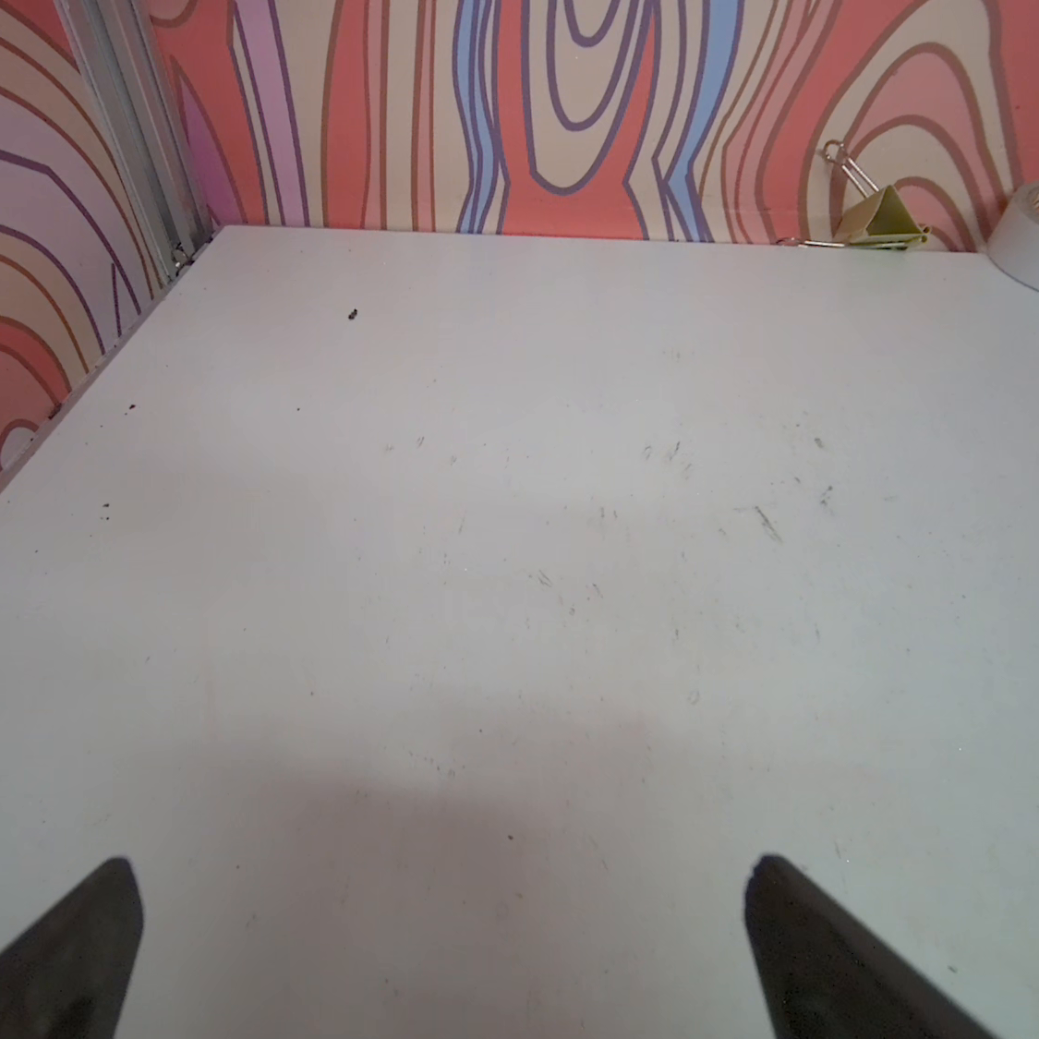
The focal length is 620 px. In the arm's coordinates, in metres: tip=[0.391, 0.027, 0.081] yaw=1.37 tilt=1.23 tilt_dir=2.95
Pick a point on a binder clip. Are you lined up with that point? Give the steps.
Binder clip: pixel (877, 224)
Going straight down, the gripper lands at: (449, 991)
Error right in the picture ~ 0.248 m
Error up in the picture ~ 0.338 m
Picture right, in the arm's axes = (cos(yaw), sin(yaw)) = (cos(1.37), sin(1.37)) = (0.199, 0.980)
Picture up, in the arm's axes = (-sin(yaw), cos(yaw)) = (-0.980, 0.199)
Move = error right * picture right + error up * picture up = 0.248 * (0.199, 0.980) + 0.338 * (-0.980, 0.199) = (-0.282, 0.310) m
Target = tip + move = (0.391, 0.027) + (-0.282, 0.310) = (0.109, 0.337) m
Distance to move = sqrt((-0.282)**2 + 0.310**2) = 0.419 m
Lined up (within 0.02 m)? 0.419 >= 0.02, so no
